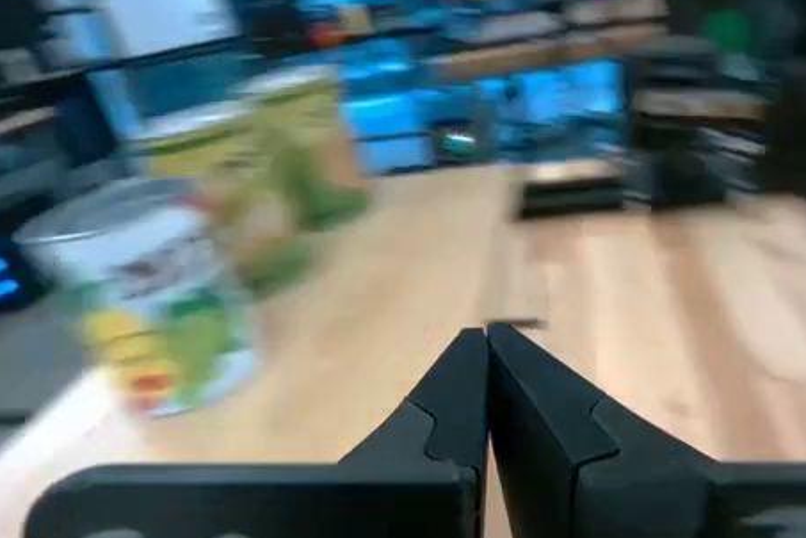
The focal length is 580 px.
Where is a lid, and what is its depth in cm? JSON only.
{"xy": [125, 200], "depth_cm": 24.3}
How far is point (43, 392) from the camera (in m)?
2.176
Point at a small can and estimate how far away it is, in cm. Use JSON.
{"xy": [121, 243], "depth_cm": 21.4}
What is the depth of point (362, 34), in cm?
392.4
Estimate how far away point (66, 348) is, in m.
2.464
